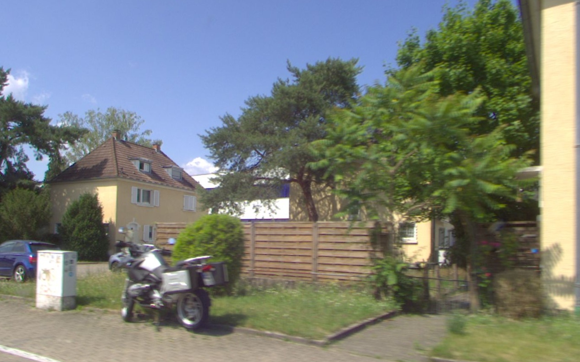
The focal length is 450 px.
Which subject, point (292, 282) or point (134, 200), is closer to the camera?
point (292, 282)

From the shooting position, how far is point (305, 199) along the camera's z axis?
23180 mm

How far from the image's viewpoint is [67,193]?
37.1 metres

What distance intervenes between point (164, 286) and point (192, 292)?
609 mm

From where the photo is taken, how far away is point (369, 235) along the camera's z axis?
10.4m

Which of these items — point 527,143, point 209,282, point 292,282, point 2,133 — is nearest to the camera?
point 209,282

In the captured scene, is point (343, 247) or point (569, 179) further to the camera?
point (343, 247)

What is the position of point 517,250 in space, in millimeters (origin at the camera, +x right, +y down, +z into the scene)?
(4090, 1234, 8470)

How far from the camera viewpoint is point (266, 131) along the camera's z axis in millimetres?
27023

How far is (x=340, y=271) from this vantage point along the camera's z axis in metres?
10.7

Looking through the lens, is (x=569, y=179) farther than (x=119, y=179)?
No

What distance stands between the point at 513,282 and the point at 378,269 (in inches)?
94.5

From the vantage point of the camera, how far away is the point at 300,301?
8.80 m

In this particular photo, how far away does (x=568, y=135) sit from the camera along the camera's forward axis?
8688 mm

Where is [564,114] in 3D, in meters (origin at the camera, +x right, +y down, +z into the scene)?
(4.91, -1.12, 8.75)

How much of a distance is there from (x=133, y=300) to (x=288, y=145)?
43.6 feet

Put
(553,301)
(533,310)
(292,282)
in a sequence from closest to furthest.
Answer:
(533,310), (553,301), (292,282)

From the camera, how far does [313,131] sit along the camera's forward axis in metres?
21.4

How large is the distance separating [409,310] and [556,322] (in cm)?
282

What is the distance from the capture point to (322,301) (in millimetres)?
8268

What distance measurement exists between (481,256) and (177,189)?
115 ft

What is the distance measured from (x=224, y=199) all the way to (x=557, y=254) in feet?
59.4

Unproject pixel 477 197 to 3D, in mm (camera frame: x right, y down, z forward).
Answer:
(3067, 278, 7749)
